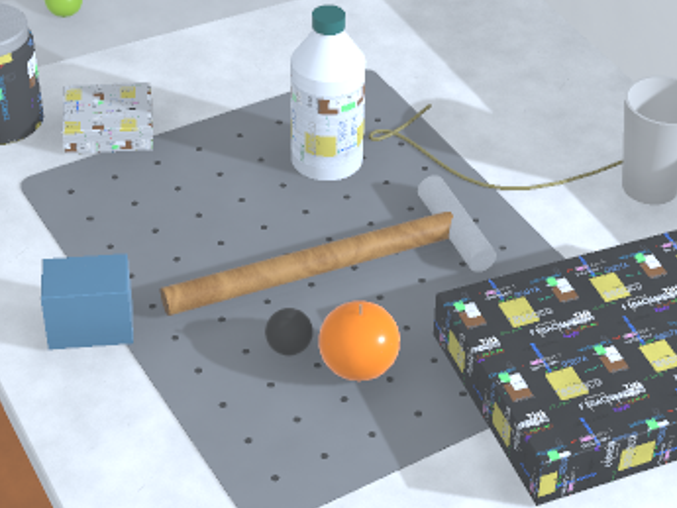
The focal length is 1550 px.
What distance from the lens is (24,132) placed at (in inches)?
59.14

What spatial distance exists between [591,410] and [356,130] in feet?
1.29

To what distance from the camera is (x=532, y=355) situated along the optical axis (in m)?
1.24

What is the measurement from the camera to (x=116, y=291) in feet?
4.17

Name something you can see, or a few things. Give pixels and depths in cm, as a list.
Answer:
- box (106, 118): 149.2 cm
- bottle (326, 99): 140.8 cm

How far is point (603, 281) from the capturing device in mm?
1302

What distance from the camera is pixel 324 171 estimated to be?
146.6 centimetres

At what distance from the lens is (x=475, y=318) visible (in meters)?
1.27

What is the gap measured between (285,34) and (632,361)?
60.6 centimetres

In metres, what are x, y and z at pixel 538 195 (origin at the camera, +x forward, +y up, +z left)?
(1.464, 0.056, -0.190)

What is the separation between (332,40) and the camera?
1.39 meters

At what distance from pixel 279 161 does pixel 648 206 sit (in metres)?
0.35

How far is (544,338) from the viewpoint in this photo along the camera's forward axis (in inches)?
49.25

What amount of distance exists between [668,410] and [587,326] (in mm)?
106

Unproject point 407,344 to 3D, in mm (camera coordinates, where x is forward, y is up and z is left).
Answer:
(1314, -77, -58)

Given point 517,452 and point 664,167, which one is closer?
point 517,452
